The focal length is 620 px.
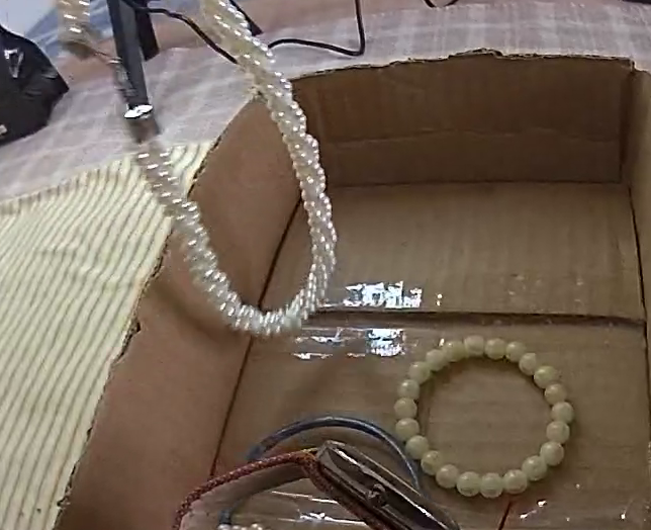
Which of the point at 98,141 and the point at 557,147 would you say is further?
the point at 98,141

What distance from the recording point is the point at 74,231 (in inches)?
14.06

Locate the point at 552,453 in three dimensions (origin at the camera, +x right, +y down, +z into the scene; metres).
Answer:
(0.070, 0.057, 0.178)

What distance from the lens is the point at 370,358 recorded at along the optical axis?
22.7cm

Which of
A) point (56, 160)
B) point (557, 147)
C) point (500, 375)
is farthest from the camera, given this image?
point (56, 160)

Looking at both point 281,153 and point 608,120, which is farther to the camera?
point 281,153

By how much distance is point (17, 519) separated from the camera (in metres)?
0.232

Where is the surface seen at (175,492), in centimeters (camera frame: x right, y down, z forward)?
(-5.2, 7.3, 19.4)

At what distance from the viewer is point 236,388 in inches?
9.27

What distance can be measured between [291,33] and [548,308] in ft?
1.106

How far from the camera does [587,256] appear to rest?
230mm

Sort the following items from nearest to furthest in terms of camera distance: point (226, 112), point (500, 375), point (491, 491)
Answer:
point (491, 491)
point (500, 375)
point (226, 112)

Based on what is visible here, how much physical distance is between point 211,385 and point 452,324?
0.300 ft

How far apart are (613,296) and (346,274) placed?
0.351 feet

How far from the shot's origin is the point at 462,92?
10.00 inches

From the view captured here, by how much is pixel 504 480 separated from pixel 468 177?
0.478 feet

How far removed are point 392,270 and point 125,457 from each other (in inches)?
5.06

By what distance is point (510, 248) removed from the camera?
0.243m

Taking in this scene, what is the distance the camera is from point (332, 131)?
284 mm

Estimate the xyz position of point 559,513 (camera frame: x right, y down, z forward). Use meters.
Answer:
(0.070, 0.074, 0.167)

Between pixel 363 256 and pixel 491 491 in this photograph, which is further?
pixel 363 256

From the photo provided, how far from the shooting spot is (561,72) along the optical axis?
0.233m

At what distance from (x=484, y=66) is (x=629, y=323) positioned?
0.119 m
